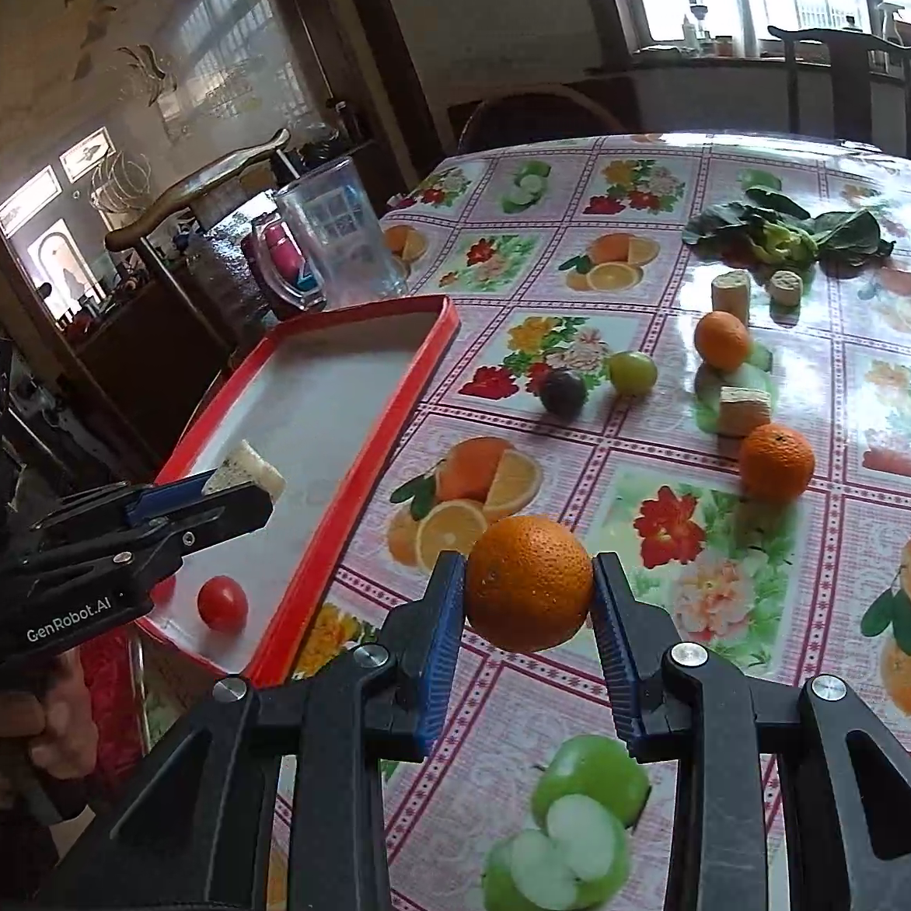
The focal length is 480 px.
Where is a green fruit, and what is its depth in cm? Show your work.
Position in the image: (633, 371)
Edges: (606, 375), (657, 375)
Span in pixels = 657 - 606 = 51 px
Physical span ≈ 2.9 cm
Distance = focal length * physical span / span in pixels = 480 * 2.9 / 51 = 27.3 cm
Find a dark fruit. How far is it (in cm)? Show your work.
Position in the image: (563, 393)
Edges: (541, 382), (584, 403)
Span in pixels = sqrt((584 - 541)^2 + (403 - 382)^2) = 48 px
Physical span ≈ 2.7 cm
Distance = focal length * physical span / span in pixels = 480 * 2.7 / 48 = 27.0 cm
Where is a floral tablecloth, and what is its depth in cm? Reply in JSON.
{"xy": [668, 521], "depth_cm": 21.0}
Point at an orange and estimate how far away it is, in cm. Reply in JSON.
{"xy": [530, 581], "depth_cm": 10.1}
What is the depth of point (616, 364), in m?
0.261
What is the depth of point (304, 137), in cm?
117.1
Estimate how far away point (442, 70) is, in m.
1.459
